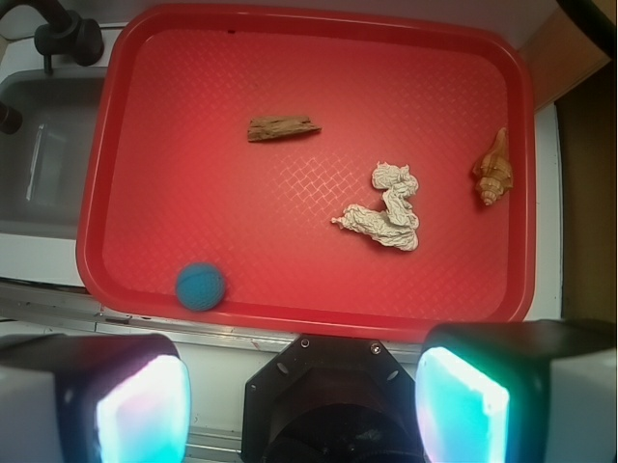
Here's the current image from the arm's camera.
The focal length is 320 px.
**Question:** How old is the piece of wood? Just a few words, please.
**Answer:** Can't tell from a photo.

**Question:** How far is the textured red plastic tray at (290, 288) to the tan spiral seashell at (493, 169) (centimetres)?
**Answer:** 21

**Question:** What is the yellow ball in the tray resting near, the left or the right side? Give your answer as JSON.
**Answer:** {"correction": "the ball is blue, not yellow", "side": "left"}

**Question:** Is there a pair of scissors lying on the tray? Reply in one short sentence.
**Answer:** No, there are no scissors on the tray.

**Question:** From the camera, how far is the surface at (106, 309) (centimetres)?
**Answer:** 29

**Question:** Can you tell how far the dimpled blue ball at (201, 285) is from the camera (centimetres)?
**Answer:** 26

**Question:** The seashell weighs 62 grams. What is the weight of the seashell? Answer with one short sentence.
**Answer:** The seashell weighs 62 grams.

